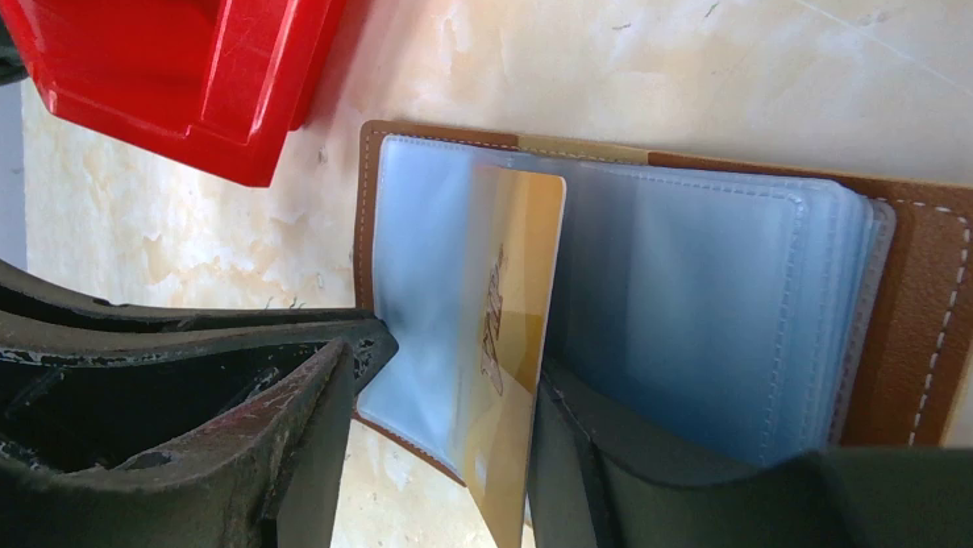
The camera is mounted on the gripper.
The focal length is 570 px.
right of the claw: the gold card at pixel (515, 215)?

yes

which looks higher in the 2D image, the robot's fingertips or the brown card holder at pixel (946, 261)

the brown card holder at pixel (946, 261)

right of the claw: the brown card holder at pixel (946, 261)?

yes

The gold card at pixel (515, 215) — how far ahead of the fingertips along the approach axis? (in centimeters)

0.6 centimeters

